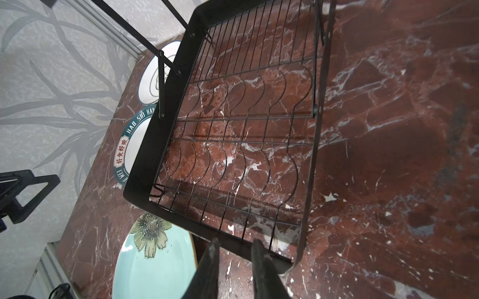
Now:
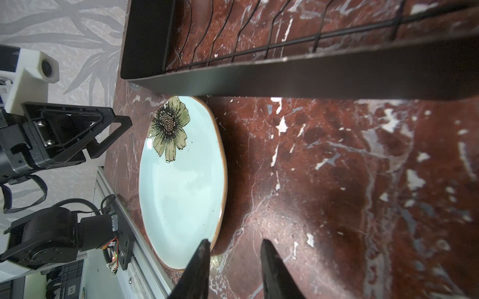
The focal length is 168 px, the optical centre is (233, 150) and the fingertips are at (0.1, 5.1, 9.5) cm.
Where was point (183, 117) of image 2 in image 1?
[166, 223]
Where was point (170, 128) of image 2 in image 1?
[153, 228]
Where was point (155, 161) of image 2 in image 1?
[133, 255]
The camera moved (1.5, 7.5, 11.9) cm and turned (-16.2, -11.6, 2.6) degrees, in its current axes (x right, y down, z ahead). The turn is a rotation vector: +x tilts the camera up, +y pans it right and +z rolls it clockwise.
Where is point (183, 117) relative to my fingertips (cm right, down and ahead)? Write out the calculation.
In image 1: (166, 223)
Lens distortion: small, but non-square pixels can throw off triangulation
Estimated depth ≈ 22.4 cm
Right of the camera ≈ -6.6 cm
Down from the camera ≈ -4.1 cm
Offset = (right, down, depth) - fingertips = (-6.6, -4.1, 22.4) - (0.1, 5.1, 9.5) = (-6.7, -9.2, 12.9) cm
Between the fingers? no
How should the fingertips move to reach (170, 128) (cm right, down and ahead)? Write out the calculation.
In image 1: (153, 228)
Lens distortion: small, but non-square pixels can throw off triangulation
Estimated depth ≈ 24.8 cm
Right of the camera ≈ -9.3 cm
Down from the camera ≈ -3.0 cm
Offset = (right, down, depth) - fingertips = (-9.3, -3.0, 24.8) - (0.1, 5.1, 9.5) = (-9.4, -8.1, 15.3) cm
Between the fingers? no
